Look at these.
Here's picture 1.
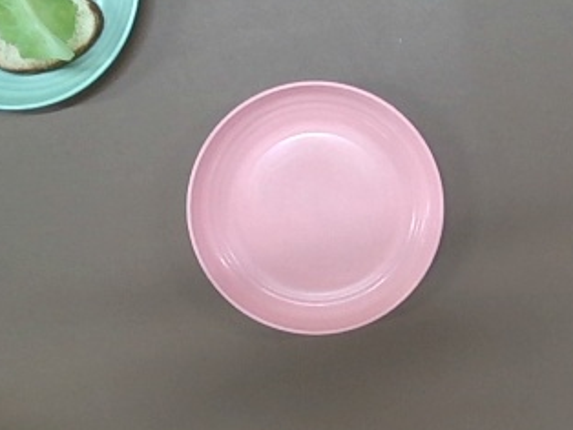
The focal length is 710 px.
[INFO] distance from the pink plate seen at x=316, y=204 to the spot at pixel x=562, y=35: 9.2 inches
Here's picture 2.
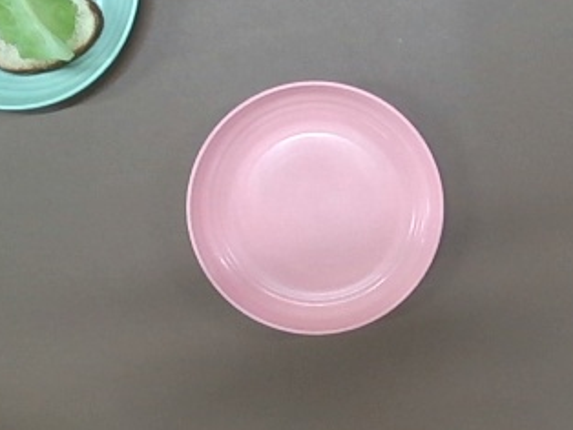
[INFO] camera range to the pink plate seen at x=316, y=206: 22.2 inches
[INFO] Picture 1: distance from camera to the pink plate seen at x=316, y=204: 22.2 inches
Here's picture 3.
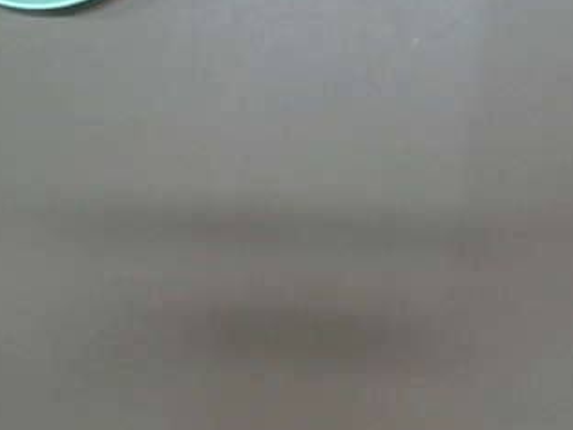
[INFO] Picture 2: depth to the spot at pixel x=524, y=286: 22.3 inches
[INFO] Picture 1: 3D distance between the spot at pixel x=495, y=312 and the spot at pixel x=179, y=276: 10.3 inches
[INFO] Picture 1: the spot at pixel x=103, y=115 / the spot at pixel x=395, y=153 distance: 9.1 inches
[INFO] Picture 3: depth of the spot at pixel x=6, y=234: 22.3 inches
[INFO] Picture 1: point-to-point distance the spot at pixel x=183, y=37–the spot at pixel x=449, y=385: 14.0 inches
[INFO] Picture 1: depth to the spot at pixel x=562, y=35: 21.0 inches
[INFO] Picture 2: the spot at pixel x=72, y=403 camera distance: 23.8 inches
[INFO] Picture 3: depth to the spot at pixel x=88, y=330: 22.8 inches
